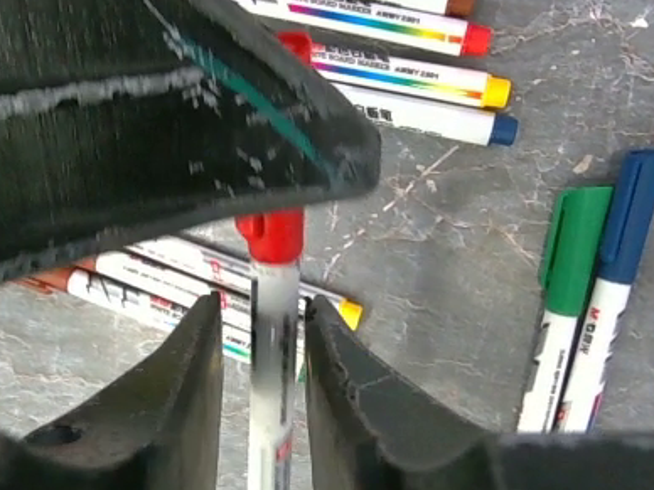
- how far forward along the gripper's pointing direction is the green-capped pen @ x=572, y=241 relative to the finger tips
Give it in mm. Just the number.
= 46
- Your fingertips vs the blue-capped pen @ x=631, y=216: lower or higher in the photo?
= Lower
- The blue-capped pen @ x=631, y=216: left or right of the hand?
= right
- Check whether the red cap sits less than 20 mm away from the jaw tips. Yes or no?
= No
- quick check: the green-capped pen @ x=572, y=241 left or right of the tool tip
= right
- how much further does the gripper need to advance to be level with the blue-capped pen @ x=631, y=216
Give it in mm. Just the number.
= 48
